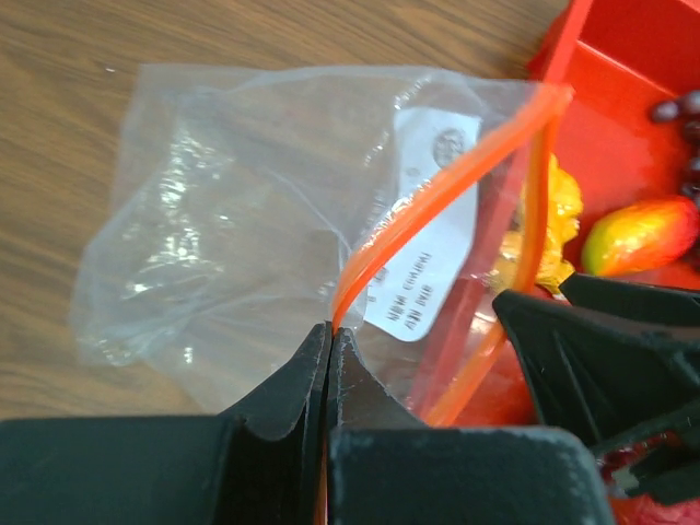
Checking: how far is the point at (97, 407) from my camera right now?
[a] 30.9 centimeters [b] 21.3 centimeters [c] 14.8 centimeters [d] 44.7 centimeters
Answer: a
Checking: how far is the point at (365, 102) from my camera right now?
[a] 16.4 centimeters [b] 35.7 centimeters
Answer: b
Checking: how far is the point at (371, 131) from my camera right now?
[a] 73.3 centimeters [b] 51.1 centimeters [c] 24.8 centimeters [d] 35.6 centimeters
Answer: d
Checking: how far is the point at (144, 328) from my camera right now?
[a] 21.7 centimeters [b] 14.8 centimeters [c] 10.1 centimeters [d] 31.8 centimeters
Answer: d
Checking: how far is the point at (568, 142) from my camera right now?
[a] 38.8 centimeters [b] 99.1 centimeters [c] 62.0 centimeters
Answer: a
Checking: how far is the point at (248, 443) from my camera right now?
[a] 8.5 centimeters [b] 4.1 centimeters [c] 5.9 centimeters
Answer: b
